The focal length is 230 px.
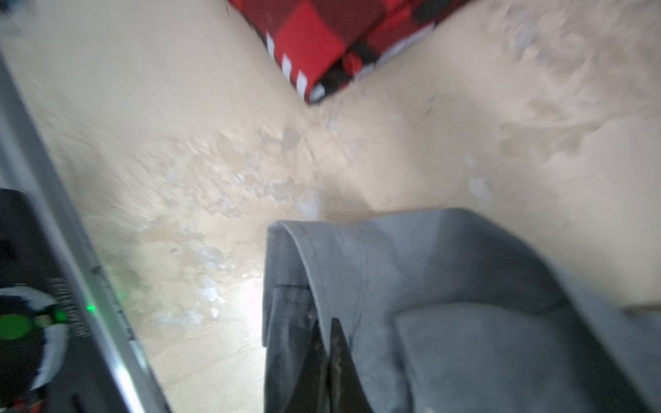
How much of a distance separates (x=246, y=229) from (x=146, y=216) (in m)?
0.075

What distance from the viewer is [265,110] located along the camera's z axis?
0.578ft

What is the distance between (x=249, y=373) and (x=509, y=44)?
29.3 centimetres

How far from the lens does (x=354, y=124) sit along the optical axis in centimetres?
17.3

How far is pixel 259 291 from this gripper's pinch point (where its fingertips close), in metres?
0.081

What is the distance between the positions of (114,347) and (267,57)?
0.730 feet

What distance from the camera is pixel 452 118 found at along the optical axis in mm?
172

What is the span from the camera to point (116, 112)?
18.0 cm

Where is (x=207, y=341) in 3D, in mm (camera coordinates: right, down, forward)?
(-82, 88, 158)

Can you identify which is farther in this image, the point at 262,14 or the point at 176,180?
the point at 176,180

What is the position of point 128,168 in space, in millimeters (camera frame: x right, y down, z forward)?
(-149, -25, 174)

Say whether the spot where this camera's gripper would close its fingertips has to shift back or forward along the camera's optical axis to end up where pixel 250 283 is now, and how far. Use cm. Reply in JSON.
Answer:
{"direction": "forward", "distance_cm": 6.8}

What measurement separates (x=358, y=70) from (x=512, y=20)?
13.1cm

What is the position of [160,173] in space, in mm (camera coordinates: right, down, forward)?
(-124, -21, 173)

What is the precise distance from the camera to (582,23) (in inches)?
7.02

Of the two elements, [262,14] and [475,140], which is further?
[475,140]

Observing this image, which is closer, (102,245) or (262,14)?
(262,14)

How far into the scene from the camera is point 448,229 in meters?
0.163

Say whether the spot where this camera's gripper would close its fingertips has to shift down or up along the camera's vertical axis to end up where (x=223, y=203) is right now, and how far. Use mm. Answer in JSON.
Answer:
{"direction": "up", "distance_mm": 51}

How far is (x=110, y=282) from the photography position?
0.165 metres

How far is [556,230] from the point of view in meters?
0.160

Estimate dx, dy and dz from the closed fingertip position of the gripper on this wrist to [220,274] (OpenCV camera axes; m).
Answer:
(-0.074, -0.004, 0.069)

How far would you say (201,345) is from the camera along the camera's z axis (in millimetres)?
158

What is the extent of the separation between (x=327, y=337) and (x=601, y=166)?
22.3 centimetres

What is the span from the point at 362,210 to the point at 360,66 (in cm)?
9.3
